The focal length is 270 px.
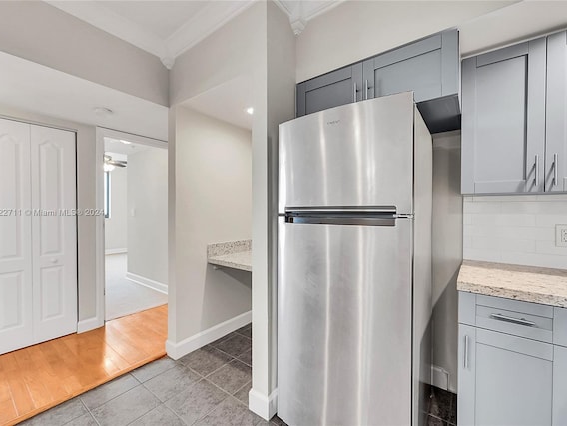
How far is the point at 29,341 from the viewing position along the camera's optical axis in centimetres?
262

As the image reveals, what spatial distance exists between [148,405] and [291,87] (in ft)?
7.75

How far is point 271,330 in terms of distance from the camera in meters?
1.72

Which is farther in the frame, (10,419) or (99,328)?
(99,328)

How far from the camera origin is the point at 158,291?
166 inches

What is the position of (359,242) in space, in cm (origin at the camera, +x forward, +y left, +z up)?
(126, -37, -14)

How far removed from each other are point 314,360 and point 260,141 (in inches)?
52.0

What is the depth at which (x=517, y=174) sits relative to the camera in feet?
4.71

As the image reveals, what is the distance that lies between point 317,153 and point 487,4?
1104 mm

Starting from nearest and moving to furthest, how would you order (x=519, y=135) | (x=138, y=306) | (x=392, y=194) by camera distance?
(x=392, y=194) < (x=519, y=135) < (x=138, y=306)

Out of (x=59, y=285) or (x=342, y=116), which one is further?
(x=59, y=285)

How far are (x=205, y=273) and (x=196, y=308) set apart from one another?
1.06ft

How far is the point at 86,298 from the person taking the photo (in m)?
2.95

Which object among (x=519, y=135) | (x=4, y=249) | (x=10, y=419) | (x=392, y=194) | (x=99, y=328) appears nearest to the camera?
(x=392, y=194)

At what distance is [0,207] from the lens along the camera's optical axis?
2.46 meters

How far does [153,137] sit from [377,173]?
3.07 meters

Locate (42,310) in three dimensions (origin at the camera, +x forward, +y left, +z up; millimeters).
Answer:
(2694, 2315, -938)

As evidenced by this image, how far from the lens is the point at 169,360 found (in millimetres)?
2351

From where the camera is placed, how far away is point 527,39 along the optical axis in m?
1.42

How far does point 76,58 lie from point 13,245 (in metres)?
1.80

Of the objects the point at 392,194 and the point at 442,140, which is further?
the point at 442,140

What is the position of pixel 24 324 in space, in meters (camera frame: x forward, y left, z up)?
(2.60, 2.39, -1.03)

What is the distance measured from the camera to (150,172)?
437cm
